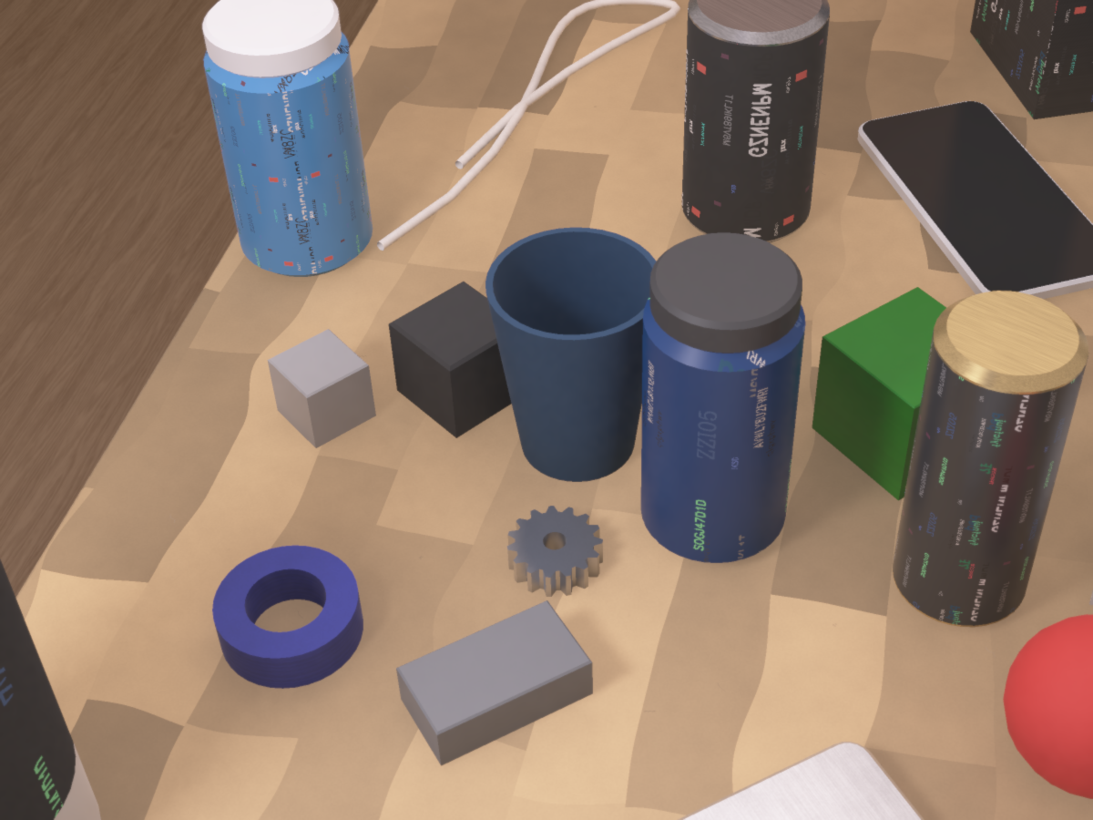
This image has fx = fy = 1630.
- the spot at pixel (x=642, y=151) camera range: 88.5 cm.
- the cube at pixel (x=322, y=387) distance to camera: 70.9 cm.
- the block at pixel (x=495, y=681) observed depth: 60.5 cm.
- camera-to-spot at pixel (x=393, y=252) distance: 82.8 cm.
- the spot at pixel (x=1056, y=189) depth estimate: 83.5 cm.
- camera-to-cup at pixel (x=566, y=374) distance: 65.3 cm.
